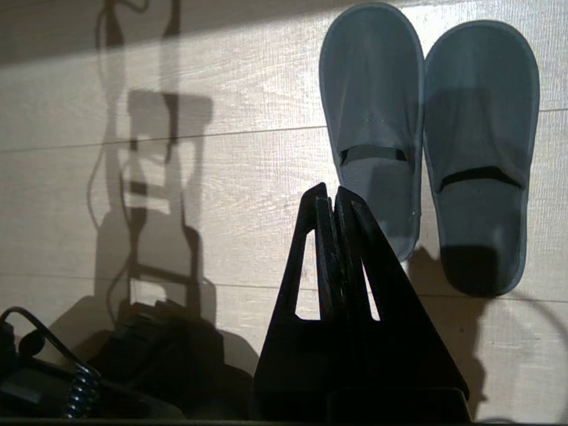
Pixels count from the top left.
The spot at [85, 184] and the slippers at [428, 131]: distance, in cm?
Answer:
47.5 cm
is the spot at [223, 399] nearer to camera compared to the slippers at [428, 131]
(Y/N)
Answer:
N
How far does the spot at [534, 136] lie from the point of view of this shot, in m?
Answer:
0.381 m
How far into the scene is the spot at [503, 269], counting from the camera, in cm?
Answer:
39.3 cm
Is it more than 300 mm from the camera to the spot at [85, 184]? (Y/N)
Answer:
Y
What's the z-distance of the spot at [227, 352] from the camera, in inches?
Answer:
21.9 in
